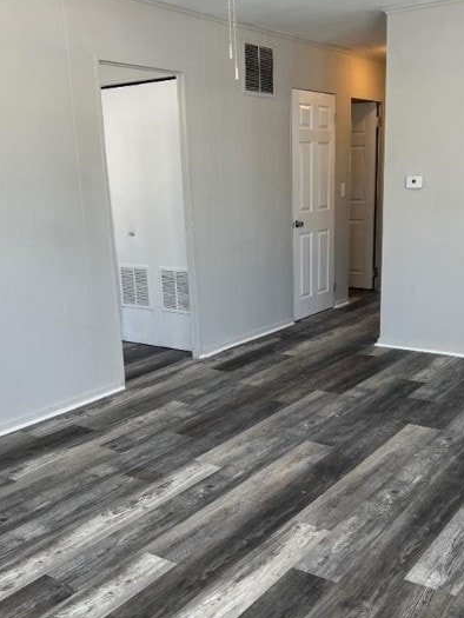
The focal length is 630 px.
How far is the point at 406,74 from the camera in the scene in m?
4.70

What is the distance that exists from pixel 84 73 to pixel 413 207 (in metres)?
2.55

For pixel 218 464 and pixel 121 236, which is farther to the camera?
pixel 121 236

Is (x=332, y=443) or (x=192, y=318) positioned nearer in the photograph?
(x=332, y=443)

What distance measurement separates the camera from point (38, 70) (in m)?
3.69

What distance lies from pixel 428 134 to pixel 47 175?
8.98ft

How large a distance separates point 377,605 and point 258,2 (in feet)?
12.7

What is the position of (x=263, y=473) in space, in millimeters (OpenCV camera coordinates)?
(153, 805, 3023)

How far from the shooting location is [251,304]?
5.49 m

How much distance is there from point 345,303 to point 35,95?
13.3 ft

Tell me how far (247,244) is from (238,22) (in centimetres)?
170

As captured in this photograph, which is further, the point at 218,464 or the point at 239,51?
the point at 239,51

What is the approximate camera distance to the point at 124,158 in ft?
17.2

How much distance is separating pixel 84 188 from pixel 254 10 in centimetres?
185

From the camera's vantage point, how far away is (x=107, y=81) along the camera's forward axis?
198 inches

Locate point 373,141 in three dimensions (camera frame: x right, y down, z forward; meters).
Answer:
(1.59, -1.87, 7.08)

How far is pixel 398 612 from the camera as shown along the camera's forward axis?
202 centimetres

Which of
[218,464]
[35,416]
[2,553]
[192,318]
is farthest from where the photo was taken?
[192,318]

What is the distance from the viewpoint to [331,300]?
6.60m

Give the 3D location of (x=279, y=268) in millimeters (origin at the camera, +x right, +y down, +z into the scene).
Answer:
(441, -363, 5774)

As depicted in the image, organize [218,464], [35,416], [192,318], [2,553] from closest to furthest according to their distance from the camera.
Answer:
[2,553], [218,464], [35,416], [192,318]

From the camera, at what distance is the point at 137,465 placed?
3192 millimetres

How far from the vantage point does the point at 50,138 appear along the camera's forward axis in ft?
12.4
